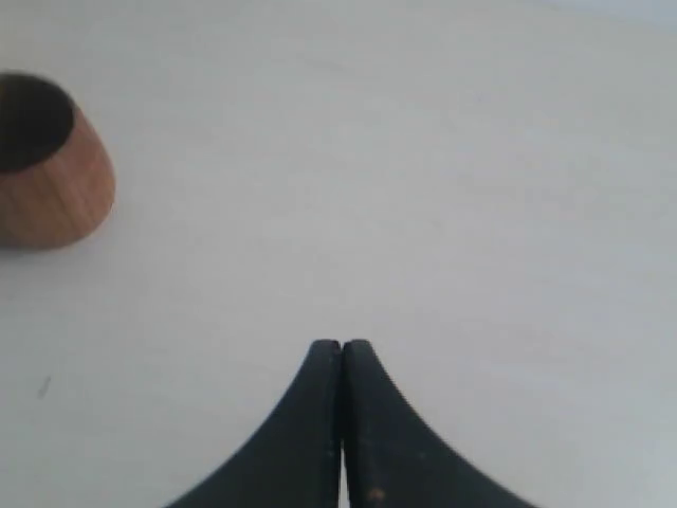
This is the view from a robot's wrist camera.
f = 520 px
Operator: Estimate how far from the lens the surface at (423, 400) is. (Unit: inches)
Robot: 11.2
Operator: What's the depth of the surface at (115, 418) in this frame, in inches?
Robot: 10.1
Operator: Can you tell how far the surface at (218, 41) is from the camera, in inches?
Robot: 15.7
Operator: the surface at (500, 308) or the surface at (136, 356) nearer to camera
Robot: surface at (136, 356)
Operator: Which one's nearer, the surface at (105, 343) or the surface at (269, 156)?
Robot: surface at (105, 343)
